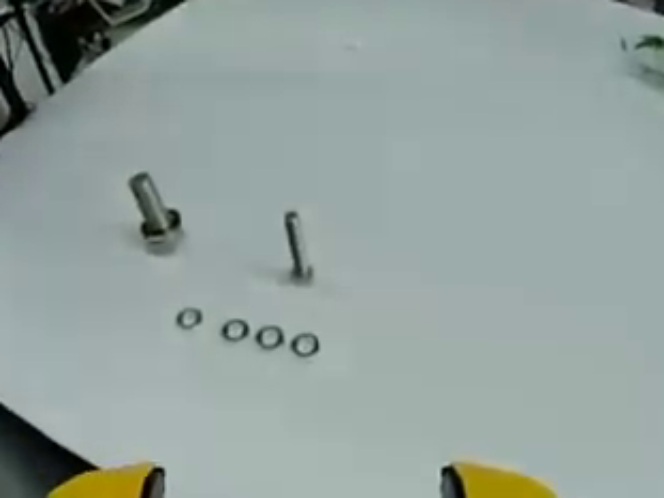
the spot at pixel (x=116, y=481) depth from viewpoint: 8.3 centimetres
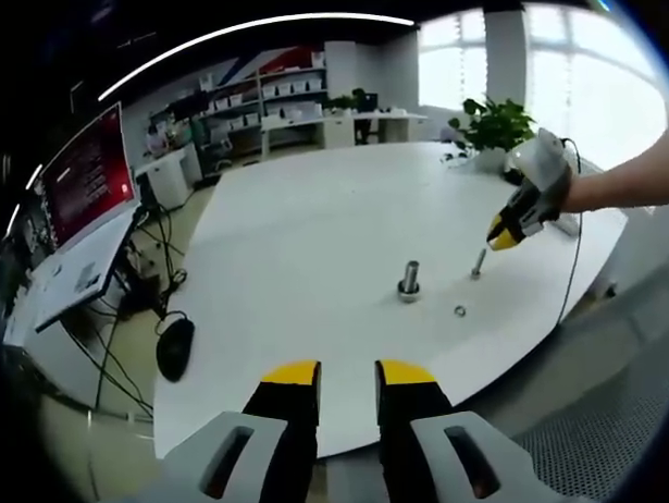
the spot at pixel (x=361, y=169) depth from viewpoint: 84.0 centimetres
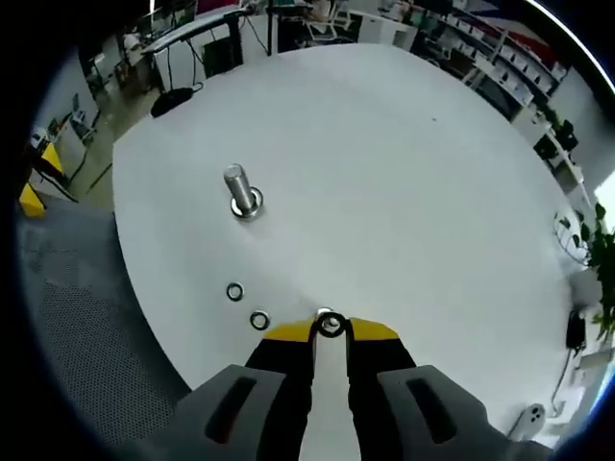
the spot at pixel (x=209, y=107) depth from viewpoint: 29.5 centimetres
